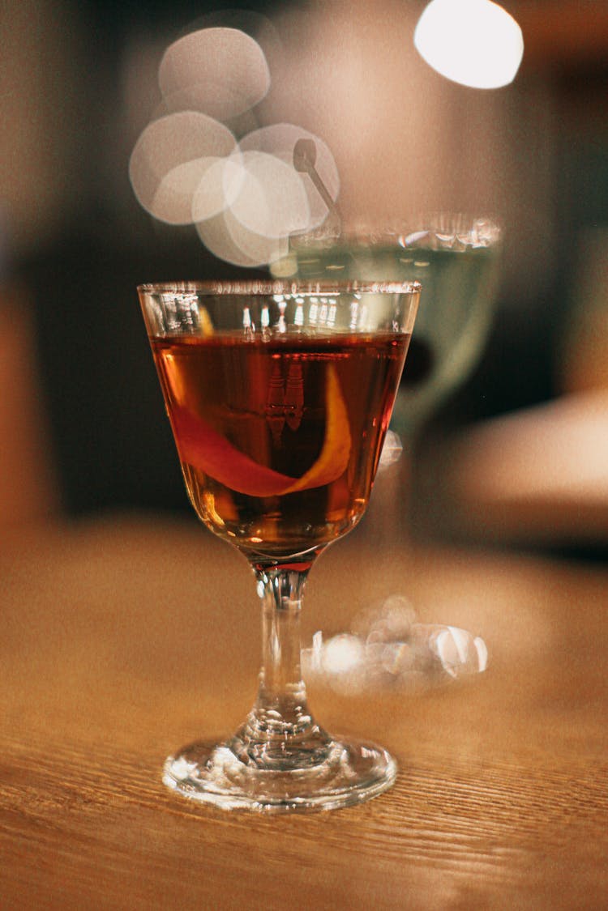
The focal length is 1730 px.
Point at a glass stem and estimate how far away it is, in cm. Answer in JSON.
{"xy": [280, 677], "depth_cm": 45.8}
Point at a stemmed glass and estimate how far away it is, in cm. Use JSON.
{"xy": [280, 493], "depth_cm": 44.6}
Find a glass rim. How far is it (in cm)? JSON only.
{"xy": [279, 287], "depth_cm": 43.6}
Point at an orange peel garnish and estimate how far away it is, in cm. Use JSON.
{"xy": [251, 472], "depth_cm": 44.5}
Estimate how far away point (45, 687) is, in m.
0.521
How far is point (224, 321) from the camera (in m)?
0.437
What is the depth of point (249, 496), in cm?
44.7
